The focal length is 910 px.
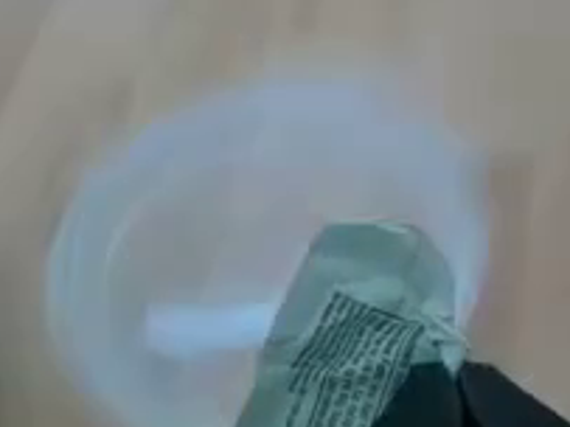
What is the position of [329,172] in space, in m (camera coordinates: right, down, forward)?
(0.013, -0.012, 0.261)

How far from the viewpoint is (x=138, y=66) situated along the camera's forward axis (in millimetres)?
347

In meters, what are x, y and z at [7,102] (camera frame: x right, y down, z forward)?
(-0.102, -0.041, 0.346)

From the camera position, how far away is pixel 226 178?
0.268 m

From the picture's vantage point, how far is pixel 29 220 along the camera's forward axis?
12.29 inches

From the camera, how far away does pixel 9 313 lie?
0.956 feet

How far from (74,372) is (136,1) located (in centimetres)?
16.1

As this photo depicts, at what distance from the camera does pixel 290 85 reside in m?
0.327

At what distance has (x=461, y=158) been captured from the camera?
0.296 m

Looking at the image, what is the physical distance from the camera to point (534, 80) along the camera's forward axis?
0.310m

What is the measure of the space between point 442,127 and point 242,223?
0.077 m

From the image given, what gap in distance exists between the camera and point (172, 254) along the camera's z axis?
273 millimetres

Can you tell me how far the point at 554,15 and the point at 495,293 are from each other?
120 mm

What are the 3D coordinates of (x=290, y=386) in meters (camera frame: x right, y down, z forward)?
(0.001, 0.022, 0.117)

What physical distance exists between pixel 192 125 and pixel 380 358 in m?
0.156

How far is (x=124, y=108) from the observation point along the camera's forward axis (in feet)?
1.099
